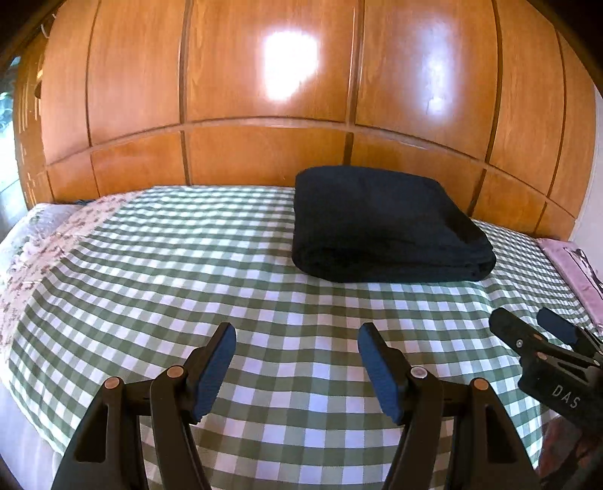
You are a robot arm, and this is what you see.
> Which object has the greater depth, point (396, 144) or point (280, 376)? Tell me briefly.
It's point (396, 144).
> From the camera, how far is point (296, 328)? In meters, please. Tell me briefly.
Roughly 0.213 m.
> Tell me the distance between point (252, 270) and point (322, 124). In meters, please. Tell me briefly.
That's roughly 0.364 m.
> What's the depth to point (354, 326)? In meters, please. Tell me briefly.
It's 0.215 m away.
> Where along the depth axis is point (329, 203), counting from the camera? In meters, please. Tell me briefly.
Estimated at 0.284 m.
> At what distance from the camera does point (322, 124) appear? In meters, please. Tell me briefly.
0.437 m.
